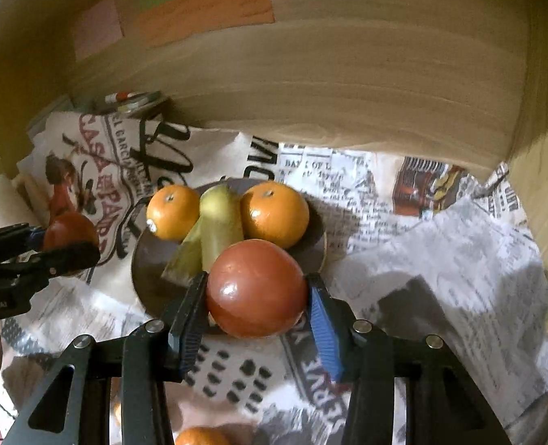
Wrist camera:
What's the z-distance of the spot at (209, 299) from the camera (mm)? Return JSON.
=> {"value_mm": 103}
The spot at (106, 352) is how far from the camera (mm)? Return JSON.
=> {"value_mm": 62}
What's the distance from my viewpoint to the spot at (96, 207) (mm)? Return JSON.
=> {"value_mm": 317}
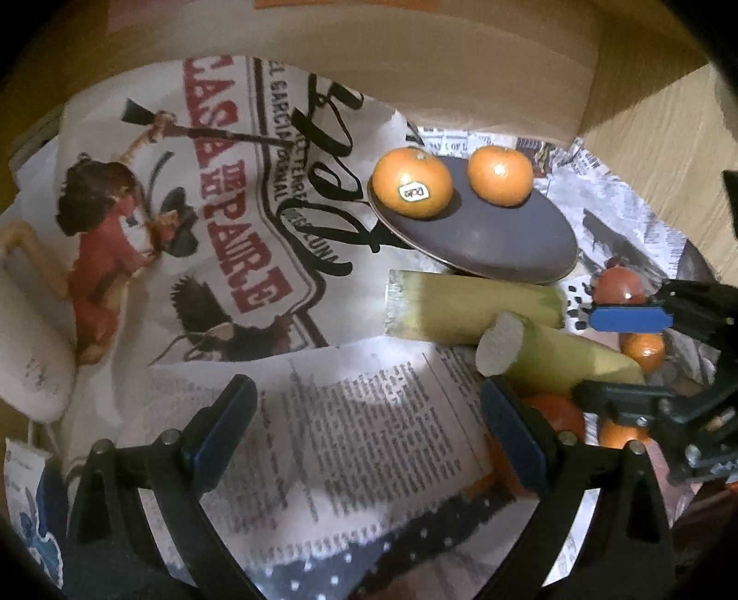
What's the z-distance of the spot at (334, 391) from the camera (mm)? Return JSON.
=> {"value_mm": 136}
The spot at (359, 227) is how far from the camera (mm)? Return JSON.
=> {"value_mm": 218}
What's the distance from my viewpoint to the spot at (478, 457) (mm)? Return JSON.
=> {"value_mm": 113}
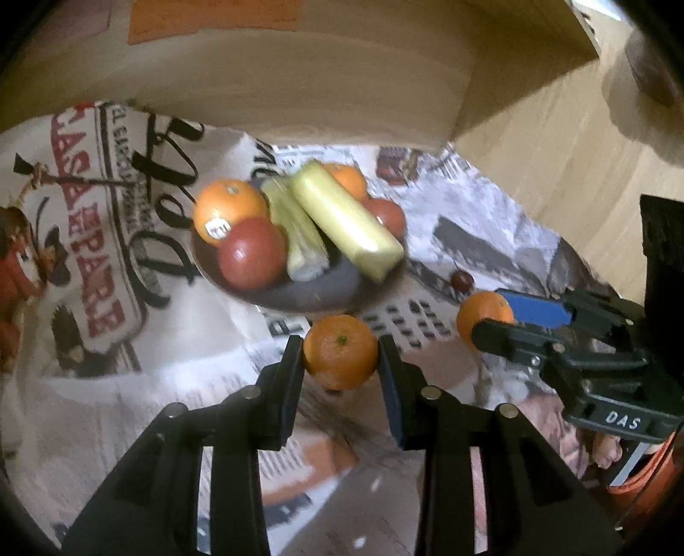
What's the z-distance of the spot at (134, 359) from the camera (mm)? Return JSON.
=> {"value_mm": 131}
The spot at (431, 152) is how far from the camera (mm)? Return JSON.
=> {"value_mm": 438}
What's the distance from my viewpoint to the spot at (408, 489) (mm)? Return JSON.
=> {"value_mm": 110}
